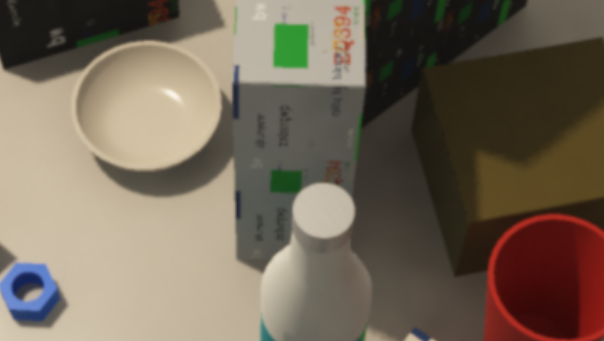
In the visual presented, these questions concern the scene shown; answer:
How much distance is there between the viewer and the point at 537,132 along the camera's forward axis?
949 millimetres

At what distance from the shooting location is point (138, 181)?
39.88 inches

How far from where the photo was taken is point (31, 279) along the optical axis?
0.971 metres

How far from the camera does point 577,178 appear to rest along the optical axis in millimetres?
934

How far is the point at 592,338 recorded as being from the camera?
84.5 cm

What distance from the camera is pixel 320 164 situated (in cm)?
87.5
